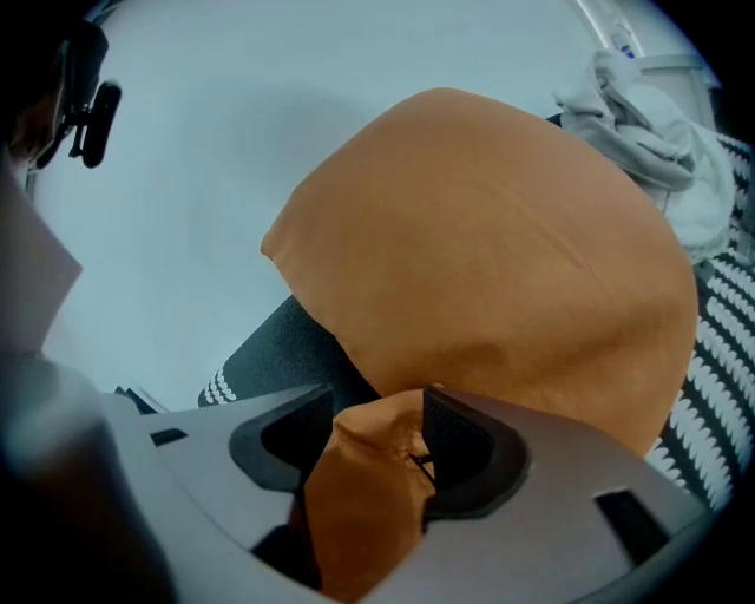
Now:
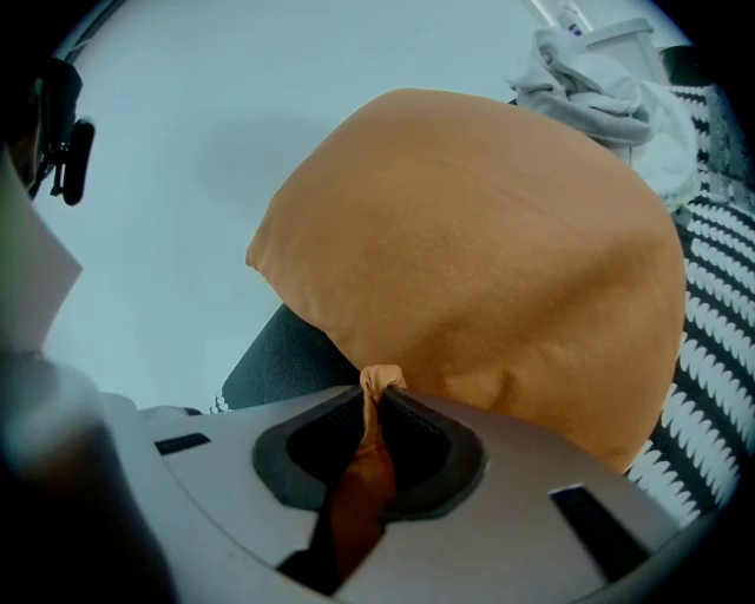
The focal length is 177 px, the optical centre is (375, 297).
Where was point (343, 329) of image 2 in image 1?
[357, 341]
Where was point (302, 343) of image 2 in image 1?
[309, 337]
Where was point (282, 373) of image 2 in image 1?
[285, 362]
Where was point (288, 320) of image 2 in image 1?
[297, 311]
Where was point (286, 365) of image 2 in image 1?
[290, 355]
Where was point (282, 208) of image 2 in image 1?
[305, 202]
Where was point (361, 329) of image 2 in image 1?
[375, 345]
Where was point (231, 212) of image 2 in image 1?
[251, 195]
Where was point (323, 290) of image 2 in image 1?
[341, 299]
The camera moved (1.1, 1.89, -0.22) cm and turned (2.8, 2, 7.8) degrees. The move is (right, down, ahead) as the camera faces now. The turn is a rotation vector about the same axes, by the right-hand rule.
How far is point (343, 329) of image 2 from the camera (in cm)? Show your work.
In image 1: (357, 341)
Lens distortion: small
Corrected for the turn = (357, 341) rotated by (-2.8, -2, -7.8) degrees = (357, 353)
Disparity in y = 353 − 329 = 24 px
Pixels from centre = 353 − 297 = 56 px
Depth = (focal length × move down − pixels from centre × move ahead) ÷ disparity = (177 × 1.89 − 56 × (-0.22)) ÷ 24 = (334.53 − (-12.32)) ÷ 24 = 346.85 ÷ 24 = 14.5 cm
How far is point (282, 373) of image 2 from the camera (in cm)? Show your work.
In image 1: (285, 362)
Lens distortion: too large to triangulate
Estimated depth ≈ 29.2 cm
